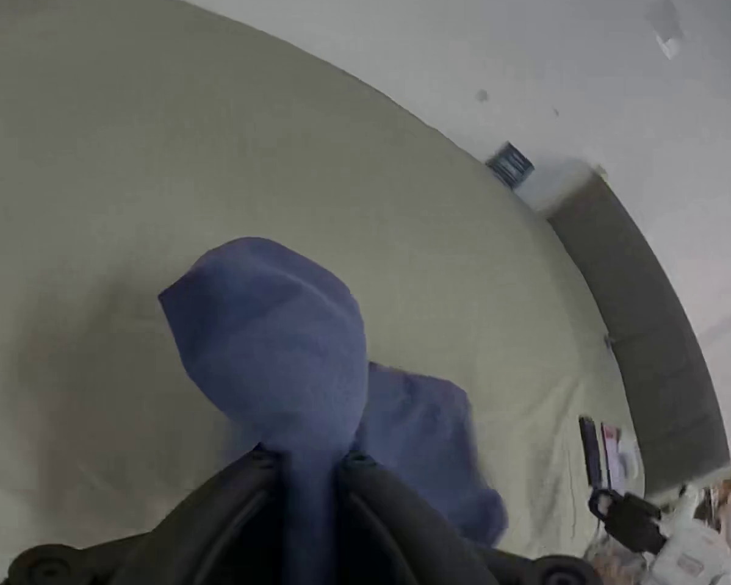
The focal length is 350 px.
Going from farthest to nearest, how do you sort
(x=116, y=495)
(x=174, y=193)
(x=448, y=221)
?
(x=448, y=221), (x=174, y=193), (x=116, y=495)

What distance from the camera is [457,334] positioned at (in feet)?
1.512

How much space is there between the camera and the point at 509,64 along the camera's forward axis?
35.42 inches

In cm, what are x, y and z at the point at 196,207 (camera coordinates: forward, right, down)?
(30.4, -16.3, -8.5)

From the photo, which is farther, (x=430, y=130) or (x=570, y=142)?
(x=570, y=142)

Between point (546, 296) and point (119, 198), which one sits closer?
point (119, 198)

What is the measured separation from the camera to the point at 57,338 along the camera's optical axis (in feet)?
0.561

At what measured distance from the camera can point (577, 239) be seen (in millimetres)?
1165

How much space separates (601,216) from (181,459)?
1.419 metres

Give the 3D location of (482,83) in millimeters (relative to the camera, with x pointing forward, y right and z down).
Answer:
(958, 398, -664)

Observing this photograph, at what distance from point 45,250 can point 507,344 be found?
2.007ft

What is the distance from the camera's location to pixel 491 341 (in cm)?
51.2

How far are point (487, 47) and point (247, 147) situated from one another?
0.899m

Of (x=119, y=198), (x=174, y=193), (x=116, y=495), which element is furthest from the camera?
(x=174, y=193)

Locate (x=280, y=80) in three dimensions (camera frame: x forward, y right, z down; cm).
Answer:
(58.6, -15.4, -42.1)

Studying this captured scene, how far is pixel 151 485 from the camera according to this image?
0.167 metres

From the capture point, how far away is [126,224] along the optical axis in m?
0.246

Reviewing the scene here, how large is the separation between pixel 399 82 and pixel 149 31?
0.730 meters

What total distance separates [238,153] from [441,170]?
554 mm

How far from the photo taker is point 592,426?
641 millimetres

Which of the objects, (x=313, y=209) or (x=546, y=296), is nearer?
(x=313, y=209)

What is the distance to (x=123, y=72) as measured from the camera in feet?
1.098

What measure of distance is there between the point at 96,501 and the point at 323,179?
1.450ft
